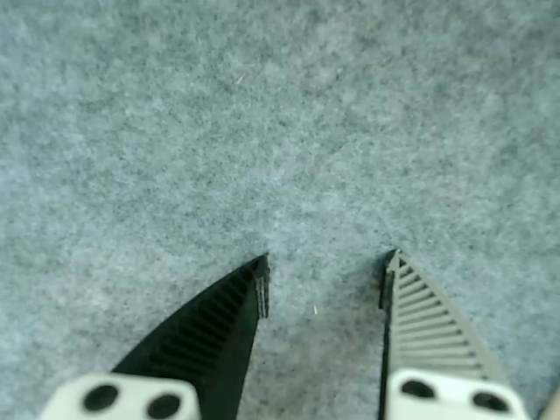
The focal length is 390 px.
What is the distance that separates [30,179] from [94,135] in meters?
0.023

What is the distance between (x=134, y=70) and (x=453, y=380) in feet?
0.338

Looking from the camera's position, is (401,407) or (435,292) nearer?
(401,407)

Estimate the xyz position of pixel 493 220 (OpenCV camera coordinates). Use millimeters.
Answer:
(63, 4, 116)

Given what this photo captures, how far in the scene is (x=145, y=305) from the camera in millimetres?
123

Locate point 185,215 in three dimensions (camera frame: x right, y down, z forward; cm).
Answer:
(-2.7, 0.2, 11.6)

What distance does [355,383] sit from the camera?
13.1cm

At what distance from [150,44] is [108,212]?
4.8 cm

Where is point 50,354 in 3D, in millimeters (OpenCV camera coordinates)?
(-73, 48, 128)

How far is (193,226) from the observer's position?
0.382ft

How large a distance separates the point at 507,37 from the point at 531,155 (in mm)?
33

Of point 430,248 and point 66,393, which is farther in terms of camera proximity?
point 430,248

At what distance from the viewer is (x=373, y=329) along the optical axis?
126 millimetres

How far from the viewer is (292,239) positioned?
0.118 meters

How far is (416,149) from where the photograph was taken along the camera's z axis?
0.362 feet

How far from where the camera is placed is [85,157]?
11.1 centimetres

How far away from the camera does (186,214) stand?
0.116 metres

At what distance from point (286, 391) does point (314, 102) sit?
0.093m

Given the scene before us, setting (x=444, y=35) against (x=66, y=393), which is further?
(x=444, y=35)

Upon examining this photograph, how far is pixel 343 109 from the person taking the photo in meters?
0.108

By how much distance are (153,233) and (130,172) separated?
19 millimetres
